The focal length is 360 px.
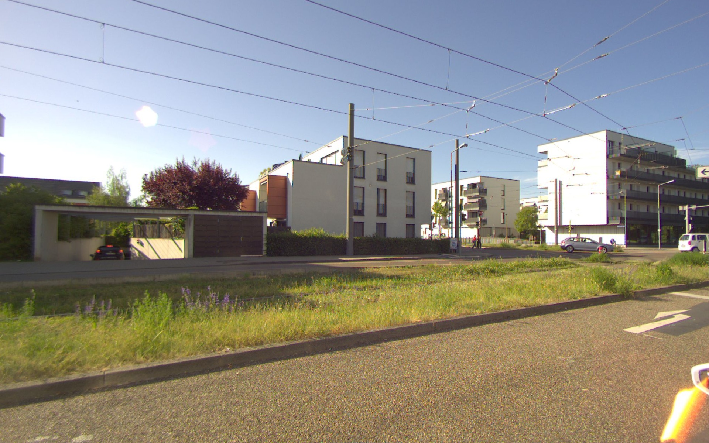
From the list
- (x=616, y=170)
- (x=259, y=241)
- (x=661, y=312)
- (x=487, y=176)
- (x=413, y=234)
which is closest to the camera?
(x=661, y=312)

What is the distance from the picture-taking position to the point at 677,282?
32.7 ft

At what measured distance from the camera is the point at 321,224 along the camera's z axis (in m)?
28.1

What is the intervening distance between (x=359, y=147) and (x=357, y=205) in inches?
180

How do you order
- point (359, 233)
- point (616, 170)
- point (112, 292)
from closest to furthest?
point (112, 292), point (359, 233), point (616, 170)

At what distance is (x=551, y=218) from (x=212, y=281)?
61377 mm

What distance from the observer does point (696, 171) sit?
1568 centimetres

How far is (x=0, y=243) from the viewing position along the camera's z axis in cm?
1652

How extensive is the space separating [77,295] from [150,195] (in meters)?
25.6

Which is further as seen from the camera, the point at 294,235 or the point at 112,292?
the point at 294,235

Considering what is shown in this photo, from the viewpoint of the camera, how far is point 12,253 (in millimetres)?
17631

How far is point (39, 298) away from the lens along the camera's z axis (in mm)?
7365

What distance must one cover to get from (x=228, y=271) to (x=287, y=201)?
1533cm

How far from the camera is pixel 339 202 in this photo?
2899 centimetres

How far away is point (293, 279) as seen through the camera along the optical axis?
1039 cm

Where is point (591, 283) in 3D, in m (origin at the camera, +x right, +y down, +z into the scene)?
(5.46, 1.32, 8.46)

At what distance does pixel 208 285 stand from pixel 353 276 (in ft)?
13.7

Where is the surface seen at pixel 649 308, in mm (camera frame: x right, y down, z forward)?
(5542, 1541, 6889)

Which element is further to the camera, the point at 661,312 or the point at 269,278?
the point at 269,278

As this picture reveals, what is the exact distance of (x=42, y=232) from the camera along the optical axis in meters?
17.5

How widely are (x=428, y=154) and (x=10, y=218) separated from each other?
95.7 ft

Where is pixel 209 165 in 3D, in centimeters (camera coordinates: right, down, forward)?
(-1149, -437, 2833)
